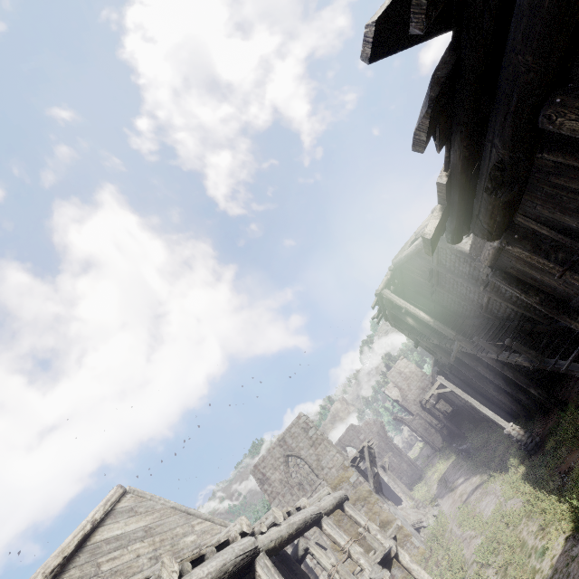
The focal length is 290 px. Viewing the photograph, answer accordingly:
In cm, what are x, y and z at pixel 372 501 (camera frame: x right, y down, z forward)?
(552, 1414, 1930)

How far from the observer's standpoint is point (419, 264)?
17.5 m

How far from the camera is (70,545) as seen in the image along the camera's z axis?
6.81m

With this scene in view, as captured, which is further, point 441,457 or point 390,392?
point 390,392

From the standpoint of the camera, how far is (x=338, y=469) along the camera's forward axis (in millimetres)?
20922

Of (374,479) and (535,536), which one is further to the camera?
(374,479)

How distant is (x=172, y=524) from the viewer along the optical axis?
8977mm

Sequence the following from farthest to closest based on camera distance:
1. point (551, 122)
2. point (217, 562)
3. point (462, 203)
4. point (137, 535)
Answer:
point (137, 535)
point (217, 562)
point (462, 203)
point (551, 122)

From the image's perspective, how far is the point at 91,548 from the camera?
713 cm

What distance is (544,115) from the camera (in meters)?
2.85

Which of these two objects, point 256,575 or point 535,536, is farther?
point 535,536

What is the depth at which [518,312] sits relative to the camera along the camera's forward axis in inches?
546

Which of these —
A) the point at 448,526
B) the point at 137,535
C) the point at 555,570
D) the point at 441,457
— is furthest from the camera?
the point at 441,457

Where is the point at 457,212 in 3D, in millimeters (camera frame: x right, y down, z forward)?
(2643, -1218, 4559)

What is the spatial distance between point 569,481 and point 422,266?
1133cm

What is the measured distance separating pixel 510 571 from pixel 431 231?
10382 mm

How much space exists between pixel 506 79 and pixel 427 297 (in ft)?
62.5

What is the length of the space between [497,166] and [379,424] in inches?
1815

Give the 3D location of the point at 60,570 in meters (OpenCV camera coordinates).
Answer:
(-5.07, 6.21, 6.40)

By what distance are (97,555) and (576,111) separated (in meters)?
11.8

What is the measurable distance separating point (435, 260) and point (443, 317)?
658cm

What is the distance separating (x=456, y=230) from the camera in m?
4.94

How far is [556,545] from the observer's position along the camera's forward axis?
22.8ft
